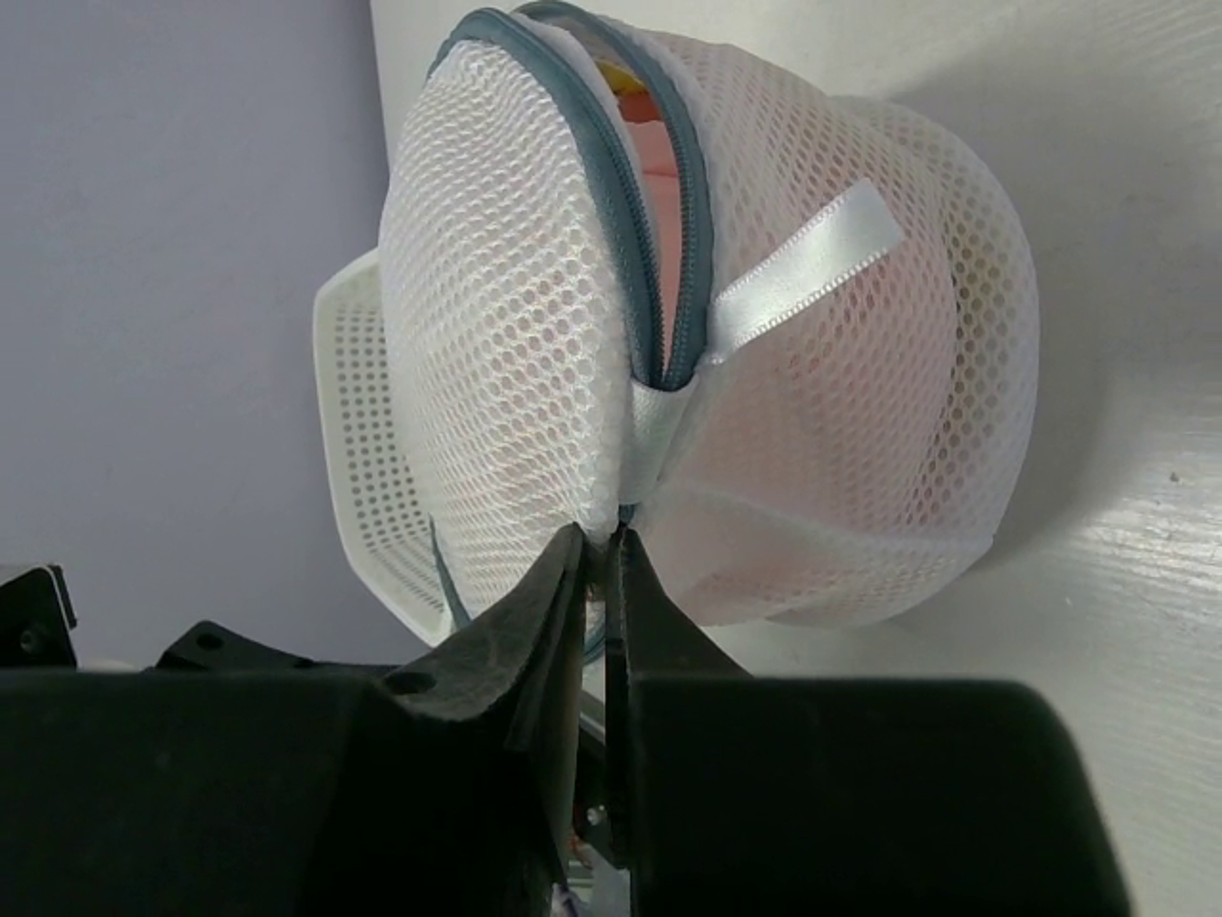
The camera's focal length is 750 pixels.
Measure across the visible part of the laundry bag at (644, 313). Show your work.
Physical span ≈ 16.4 cm
Edges: (382, 305), (1037, 326)
Apparent span = sqrt((1037 - 382)^2 + (326 - 305)^2) = 655 px
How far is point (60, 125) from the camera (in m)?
0.611
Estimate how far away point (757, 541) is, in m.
0.168
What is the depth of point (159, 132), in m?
0.647
